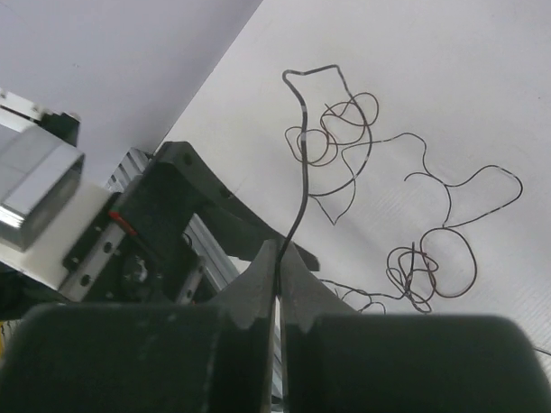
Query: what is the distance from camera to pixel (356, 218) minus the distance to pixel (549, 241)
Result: 10.4 cm
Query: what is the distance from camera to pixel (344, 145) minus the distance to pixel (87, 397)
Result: 42.1 cm
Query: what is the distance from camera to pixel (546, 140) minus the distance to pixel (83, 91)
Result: -24.0 cm
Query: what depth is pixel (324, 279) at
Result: 43.3 cm
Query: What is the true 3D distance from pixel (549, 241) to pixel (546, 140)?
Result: 9.8 cm
